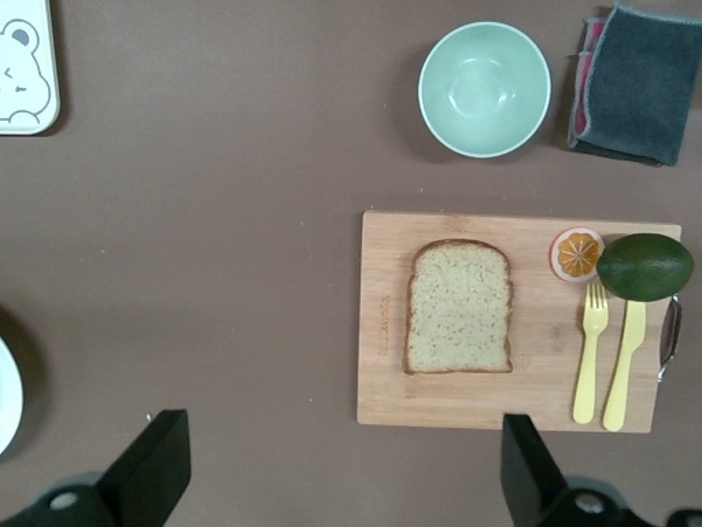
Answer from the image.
Does the gripper move toward the orange citrus slice when it travels right? Answer: yes
State whether the fingertips appear to the right or left of the rectangular light-wood cutting board at (549, 305) in the image. Answer: left
